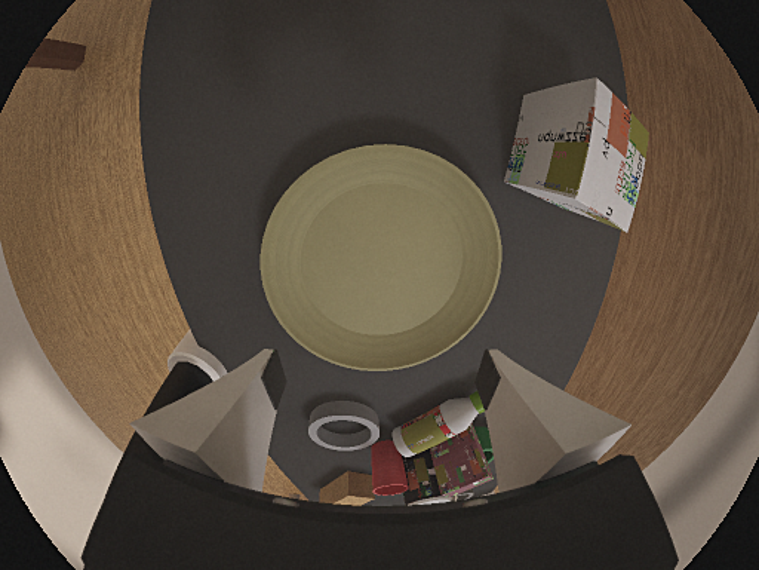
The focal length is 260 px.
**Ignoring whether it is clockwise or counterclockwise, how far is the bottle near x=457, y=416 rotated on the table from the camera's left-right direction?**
39 deg

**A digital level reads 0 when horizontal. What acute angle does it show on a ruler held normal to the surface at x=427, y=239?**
90 deg

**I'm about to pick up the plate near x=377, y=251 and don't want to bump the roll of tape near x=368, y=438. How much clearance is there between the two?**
8.7 centimeters

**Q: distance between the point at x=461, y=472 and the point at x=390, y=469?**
10.4 centimeters

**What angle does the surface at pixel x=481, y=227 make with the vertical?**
49 deg

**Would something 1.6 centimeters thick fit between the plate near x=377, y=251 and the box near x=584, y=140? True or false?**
true

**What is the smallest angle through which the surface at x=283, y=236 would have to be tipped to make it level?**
39 deg

